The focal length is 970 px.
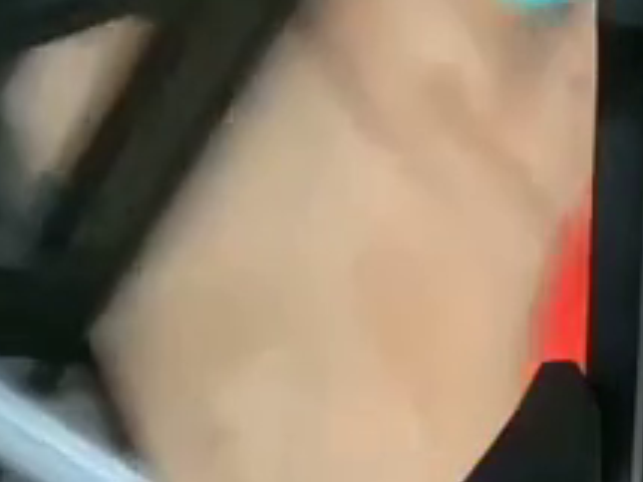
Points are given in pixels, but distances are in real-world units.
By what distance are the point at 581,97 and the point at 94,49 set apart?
0.298 meters

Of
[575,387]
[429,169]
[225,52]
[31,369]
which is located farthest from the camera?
[31,369]

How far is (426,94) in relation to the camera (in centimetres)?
34.3

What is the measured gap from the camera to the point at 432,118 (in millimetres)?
340

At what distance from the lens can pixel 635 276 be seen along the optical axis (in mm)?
93

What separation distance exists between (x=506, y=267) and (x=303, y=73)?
0.460 ft

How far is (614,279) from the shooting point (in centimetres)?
9.4

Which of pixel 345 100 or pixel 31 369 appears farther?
pixel 31 369

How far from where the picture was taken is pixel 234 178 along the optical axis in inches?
16.86

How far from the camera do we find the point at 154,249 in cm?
47.1

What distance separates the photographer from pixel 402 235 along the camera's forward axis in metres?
0.342

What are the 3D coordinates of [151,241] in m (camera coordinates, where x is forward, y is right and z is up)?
(0.474, -0.075, 0.000)

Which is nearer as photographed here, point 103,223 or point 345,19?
point 345,19

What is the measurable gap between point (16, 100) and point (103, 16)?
232mm

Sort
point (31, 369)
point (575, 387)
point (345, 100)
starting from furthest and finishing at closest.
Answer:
1. point (31, 369)
2. point (345, 100)
3. point (575, 387)

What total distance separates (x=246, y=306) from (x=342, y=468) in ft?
0.288

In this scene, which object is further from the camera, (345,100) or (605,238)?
(345,100)

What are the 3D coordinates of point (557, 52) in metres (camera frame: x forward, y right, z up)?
(0.298, 0.074, 0.060)

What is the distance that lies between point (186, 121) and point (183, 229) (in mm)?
48

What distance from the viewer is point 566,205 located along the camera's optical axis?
0.942ft

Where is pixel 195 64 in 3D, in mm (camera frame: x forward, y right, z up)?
(435, -51, 75)

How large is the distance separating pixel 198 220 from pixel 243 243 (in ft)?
0.125

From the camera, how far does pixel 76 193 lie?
0.492 m
